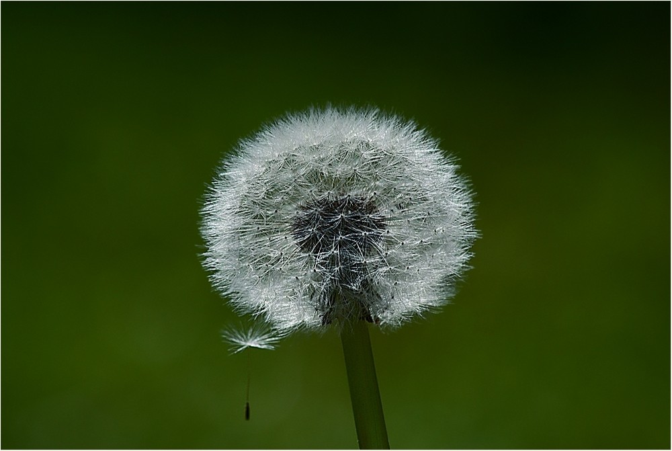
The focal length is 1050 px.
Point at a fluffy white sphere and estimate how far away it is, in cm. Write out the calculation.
Pixel: (337, 222)
Opposite edges: (201, 230), (472, 214)
Span in the image = √((472 - 201)² + (230 - 214)²) = 271 px
True span ≈ 4.1 cm
Depth = focal length · true span / span in the image = 1050 · 4.1 / 271 = 15.9 cm
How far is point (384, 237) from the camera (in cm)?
15.7
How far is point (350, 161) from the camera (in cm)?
15.8
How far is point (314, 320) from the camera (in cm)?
15.6
